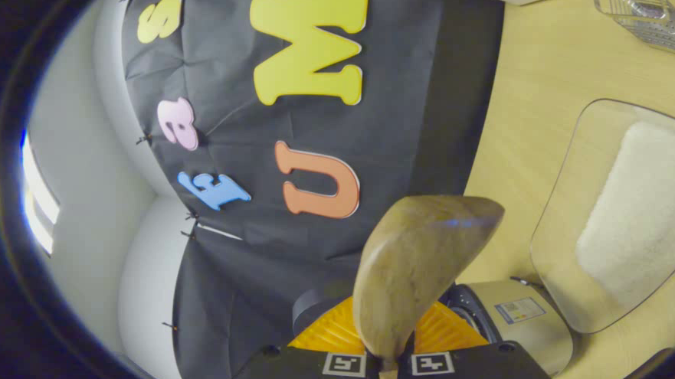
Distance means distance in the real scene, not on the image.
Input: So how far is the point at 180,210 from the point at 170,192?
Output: about 15.9 cm
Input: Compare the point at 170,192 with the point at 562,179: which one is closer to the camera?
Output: the point at 562,179
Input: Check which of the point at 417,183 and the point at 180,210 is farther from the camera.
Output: the point at 180,210
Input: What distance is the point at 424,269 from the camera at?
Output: about 6.8 cm
